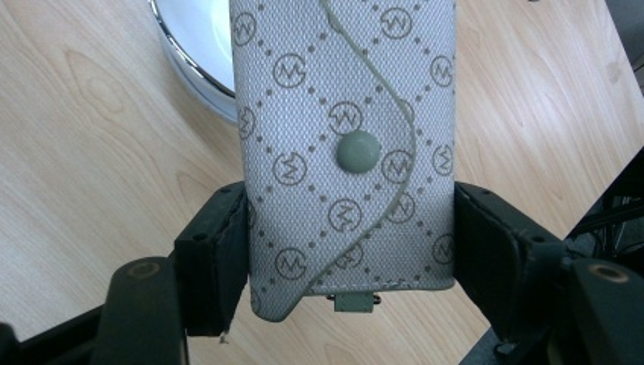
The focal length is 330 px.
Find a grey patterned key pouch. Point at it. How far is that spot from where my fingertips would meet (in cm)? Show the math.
Where the fingertips would meet: at (347, 207), depth ≈ 11.2 cm
Grey patterned key pouch: at (345, 63), depth ≈ 7.8 cm
Forward = object depth − fingertip depth = 7.8 − 11.2 = -3.4 cm
Right of the fingertips ≈ -0.3 cm
Down from the fingertips ≈ -3.7 cm
Distance = √(forward² + right² + down²) = √((-3.4)² + (-0.3)² + (-3.7)²) = 5.0 cm
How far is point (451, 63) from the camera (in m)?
0.081
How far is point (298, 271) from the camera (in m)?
0.085
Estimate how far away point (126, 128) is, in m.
0.212
